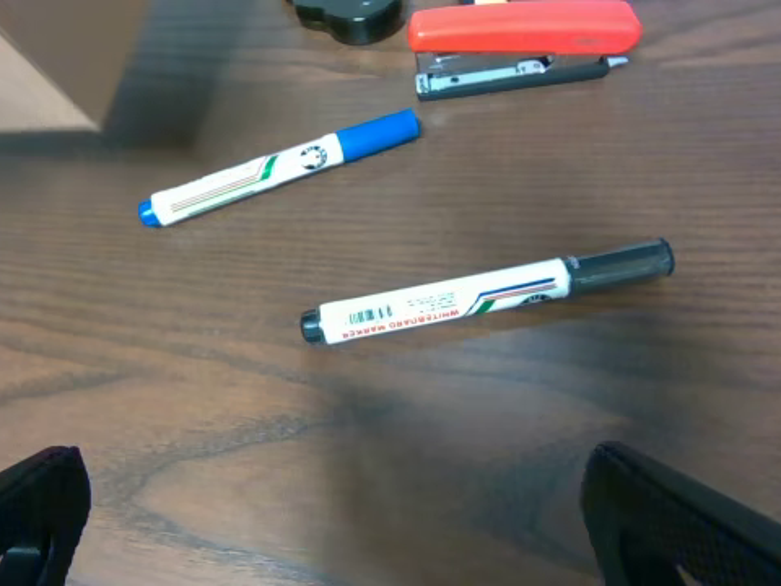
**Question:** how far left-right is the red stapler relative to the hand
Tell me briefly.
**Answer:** 8.1 centimetres right or so.

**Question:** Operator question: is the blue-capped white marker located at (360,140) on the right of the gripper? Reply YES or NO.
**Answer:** YES

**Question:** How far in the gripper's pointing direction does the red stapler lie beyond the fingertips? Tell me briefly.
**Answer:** 19.5 centimetres or so.

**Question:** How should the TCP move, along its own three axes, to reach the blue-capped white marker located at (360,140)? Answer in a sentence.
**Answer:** Move the gripper 1.4 centimetres right, 3.2 centimetres up and 18.3 centimetres forward.

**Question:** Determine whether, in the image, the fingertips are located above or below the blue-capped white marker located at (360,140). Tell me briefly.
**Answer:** In the image, the fingertips are below the blue-capped white marker located at (360,140).

